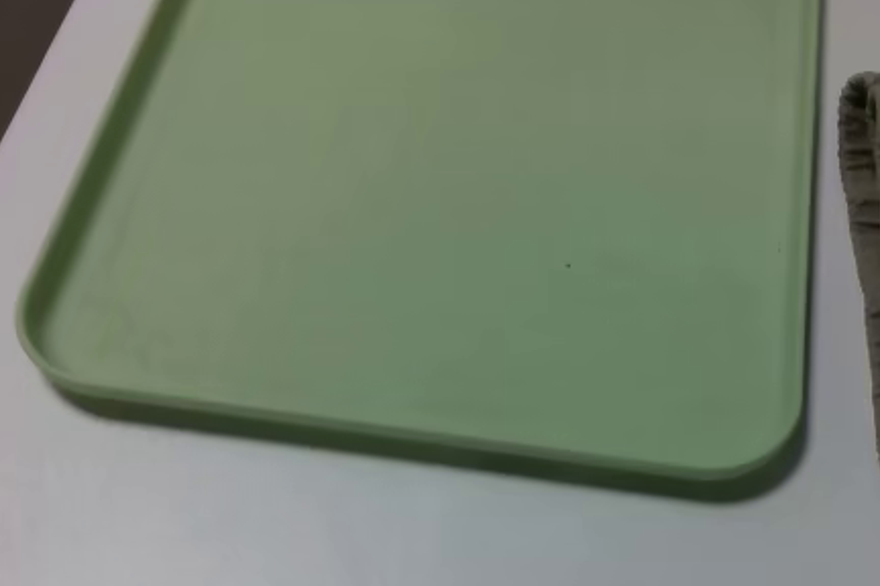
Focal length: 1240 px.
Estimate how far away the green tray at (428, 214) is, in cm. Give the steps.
Real size: about 26.8 cm
Opposite edges: (70, 201), (807, 232)
Size in pixels = sqrt((807 - 70)^2 + (232 - 201)^2) = 738 px
Distance = focal length * real size / size in pixels = 1240 * 26.8 / 738 = 45.0 cm
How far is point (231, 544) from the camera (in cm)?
38.5
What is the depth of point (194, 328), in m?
0.425
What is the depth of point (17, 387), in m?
0.411
